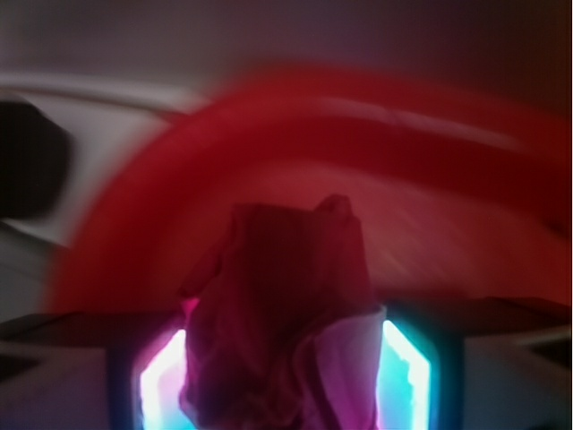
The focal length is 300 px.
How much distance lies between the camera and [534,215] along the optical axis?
68 millimetres

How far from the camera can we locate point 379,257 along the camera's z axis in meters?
0.073

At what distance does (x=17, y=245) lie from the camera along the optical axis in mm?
89

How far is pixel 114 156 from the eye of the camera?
0.282 feet

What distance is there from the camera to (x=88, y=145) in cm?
8.7

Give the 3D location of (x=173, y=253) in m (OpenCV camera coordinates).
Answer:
(-0.028, 0.009, 0.082)

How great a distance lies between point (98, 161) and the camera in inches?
3.41

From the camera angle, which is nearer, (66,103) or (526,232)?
(526,232)

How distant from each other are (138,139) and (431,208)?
8.2 centimetres

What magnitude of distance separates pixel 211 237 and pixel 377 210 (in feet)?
0.145

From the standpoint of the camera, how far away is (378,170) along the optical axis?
2.90 inches

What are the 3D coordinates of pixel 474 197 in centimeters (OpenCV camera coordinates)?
(5.0, -0.5, 7.0)

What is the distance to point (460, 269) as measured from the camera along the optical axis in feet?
0.228

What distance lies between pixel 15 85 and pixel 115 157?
54mm

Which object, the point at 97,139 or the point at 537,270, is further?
the point at 97,139

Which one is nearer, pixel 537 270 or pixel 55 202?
pixel 537 270

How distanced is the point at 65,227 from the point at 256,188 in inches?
2.38

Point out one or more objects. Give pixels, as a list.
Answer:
- red paper (278, 314)
